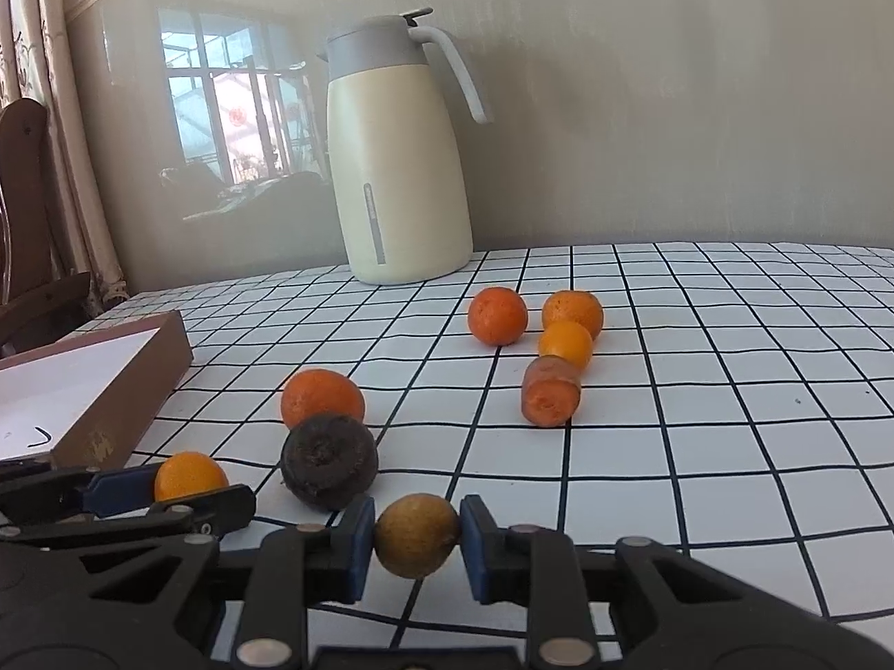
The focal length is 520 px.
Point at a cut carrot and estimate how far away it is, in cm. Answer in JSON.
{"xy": [554, 381], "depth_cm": 23.0}
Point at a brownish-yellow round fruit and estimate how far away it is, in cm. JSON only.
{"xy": [416, 537], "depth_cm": 12.0}
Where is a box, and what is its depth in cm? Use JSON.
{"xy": [37, 416], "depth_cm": 35.6}
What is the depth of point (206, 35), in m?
0.546
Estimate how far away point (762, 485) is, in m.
0.173
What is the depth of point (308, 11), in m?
0.504
